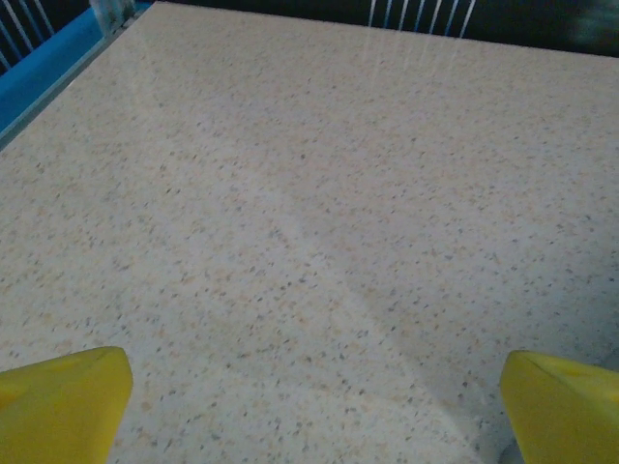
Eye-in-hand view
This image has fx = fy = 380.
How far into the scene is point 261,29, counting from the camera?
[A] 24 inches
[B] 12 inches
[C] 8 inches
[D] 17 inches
D
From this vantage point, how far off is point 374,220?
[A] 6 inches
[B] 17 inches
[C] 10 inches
C
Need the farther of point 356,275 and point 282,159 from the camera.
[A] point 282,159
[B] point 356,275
A
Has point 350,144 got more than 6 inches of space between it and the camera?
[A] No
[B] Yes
B
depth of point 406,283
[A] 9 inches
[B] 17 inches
A
